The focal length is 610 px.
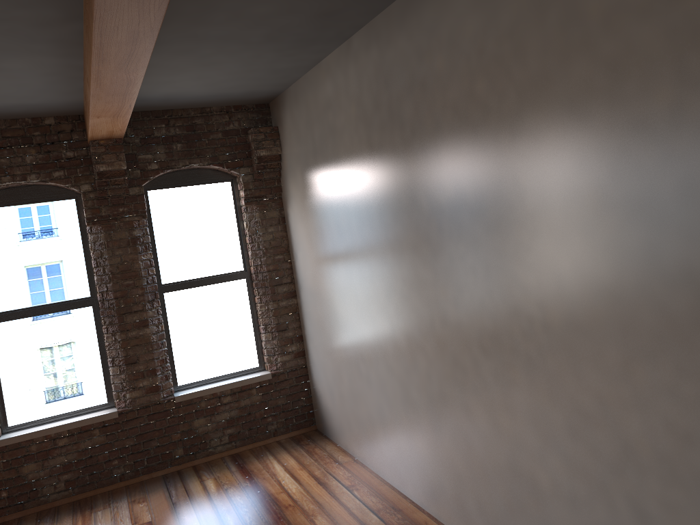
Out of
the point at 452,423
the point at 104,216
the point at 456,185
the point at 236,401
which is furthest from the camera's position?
the point at 236,401

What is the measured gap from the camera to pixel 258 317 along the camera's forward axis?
6.22 m

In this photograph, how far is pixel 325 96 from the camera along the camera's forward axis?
15.8 feet

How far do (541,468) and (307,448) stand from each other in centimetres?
319

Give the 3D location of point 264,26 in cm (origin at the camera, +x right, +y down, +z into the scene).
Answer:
(-53, -130, 378)

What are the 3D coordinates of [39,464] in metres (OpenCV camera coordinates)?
(-2.70, 2.00, 5.26)

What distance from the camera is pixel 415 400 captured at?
4180 millimetres

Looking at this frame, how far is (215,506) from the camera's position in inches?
191

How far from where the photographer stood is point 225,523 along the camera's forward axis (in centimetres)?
453

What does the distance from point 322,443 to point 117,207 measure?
2.95 m

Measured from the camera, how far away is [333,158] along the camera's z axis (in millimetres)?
4863

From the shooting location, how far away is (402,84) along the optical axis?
12.2 ft

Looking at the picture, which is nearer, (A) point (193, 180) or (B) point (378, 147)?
(B) point (378, 147)

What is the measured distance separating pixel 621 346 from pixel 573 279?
0.34 m

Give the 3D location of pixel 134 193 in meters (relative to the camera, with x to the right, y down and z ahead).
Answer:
(-2.00, -0.38, 5.61)

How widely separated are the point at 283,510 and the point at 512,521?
194 cm

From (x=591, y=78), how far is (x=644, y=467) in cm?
158

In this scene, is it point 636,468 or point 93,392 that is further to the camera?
point 93,392

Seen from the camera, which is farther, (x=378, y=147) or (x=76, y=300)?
(x=76, y=300)

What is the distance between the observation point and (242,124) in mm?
6036

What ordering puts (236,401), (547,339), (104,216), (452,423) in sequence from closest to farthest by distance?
(547,339), (452,423), (104,216), (236,401)

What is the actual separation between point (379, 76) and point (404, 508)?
3047mm

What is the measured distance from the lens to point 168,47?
3919 mm
